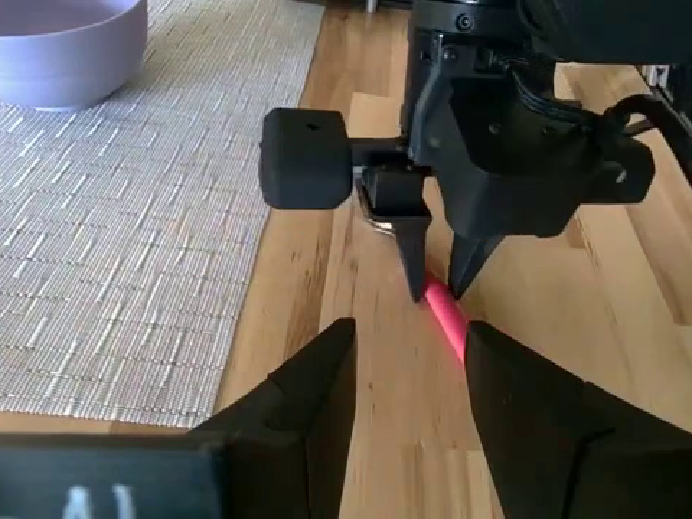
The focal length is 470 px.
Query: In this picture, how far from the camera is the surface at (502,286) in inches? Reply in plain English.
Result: Close to 11.4 inches.
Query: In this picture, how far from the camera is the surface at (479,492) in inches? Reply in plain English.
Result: Close to 8.2 inches.
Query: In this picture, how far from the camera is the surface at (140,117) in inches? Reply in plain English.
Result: Close to 14.8 inches.
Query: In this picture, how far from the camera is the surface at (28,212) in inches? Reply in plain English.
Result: Close to 11.9 inches.
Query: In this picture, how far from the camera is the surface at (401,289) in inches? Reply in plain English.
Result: Close to 11.1 inches.
